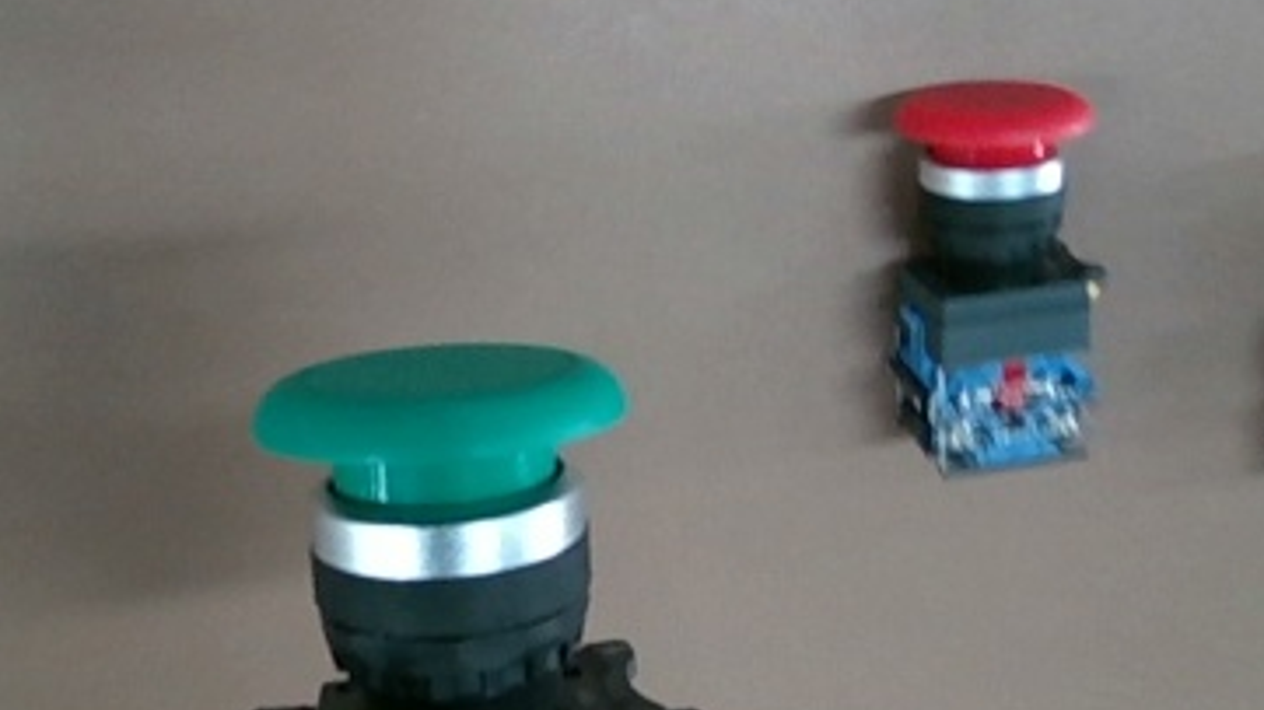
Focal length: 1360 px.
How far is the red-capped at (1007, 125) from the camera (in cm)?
25.5
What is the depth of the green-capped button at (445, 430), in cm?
14.0
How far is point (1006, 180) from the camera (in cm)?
26.4
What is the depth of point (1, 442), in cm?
28.7
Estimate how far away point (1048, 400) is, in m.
0.28
